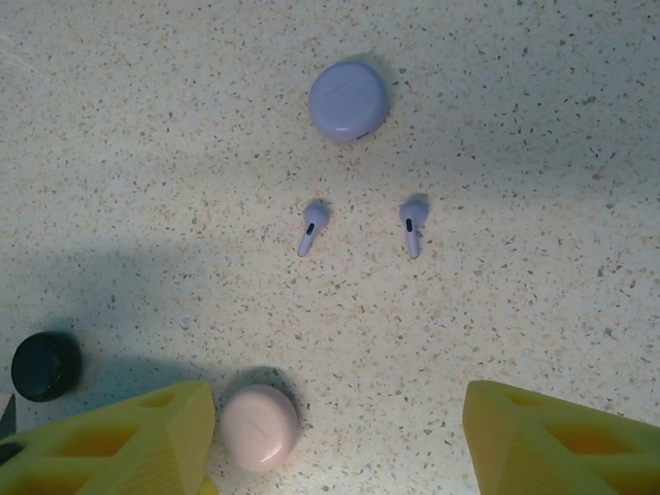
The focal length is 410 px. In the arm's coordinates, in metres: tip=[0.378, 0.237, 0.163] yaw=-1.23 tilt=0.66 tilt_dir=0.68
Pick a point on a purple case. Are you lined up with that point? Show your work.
Purple case: at (349, 100)
Where the gripper would land if lowered vertically: (400, 348)
Offset right in the image ≈ -0.023 m
Offset up in the image ≈ 0.146 m
Image right, in the arm's axes = (cos(yaw), sin(yaw)) = (cos(-1.23), sin(-1.23)) = (0.334, -0.942)
Image up, in the arm's axes = (-sin(yaw), cos(yaw)) = (0.942, 0.334)
Move = offset right × image right + offset up × image up = -0.023 × (0.334, -0.942) + 0.146 × (0.942, 0.334) = (0.130, 0.070) m
Goal = tip + move = (0.378, 0.237) + (0.130, 0.070) = (0.508, 0.307) m
Length of the move = √(0.130² + 0.070²) = 0.148 m
Lined up (within 0.02 m)? 0.148 ≥ 0.02, so no
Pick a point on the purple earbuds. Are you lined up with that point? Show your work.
Purple earbuds: at (312, 227)
Where the gripper would land if lowered vertically: (400, 348)
Offset right in the image ≈ -0.049 m
Offset up in the image ≈ 0.072 m
Image right, in the arm's axes = (cos(yaw), sin(yaw)) = (cos(-1.23), sin(-1.23)) = (0.334, -0.942)
Image up, in the arm's axes = (-sin(yaw), cos(yaw)) = (0.942, 0.334)
Move = offset right × image right + offset up × image up = -0.049 × (0.334, -0.942) + 0.072 × (0.942, 0.334) = (0.051, 0.070) m
Goal = tip + move = (0.378, 0.237) + (0.051, 0.070) = (0.429, 0.307) m
Length of the move = √(0.051² + 0.070²) = 0.087 m
Lined up (within 0.02 m)? 0.087 ≥ 0.02, so no
